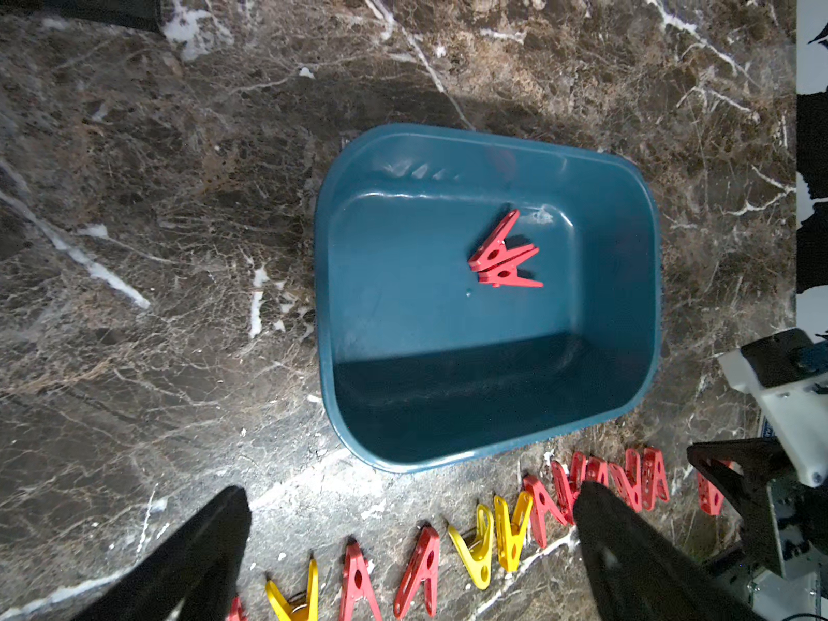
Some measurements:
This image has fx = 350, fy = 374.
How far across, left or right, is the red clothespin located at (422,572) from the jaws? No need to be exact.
1 cm to the right
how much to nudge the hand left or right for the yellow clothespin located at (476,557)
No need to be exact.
5 cm to the right
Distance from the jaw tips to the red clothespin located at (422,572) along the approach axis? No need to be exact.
around 7 cm
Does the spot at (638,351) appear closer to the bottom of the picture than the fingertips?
no
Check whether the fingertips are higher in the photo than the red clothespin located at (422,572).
yes
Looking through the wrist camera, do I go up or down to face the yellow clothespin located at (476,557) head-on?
down
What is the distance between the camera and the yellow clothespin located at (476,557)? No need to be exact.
around 26 cm
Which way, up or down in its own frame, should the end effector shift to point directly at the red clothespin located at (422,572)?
down
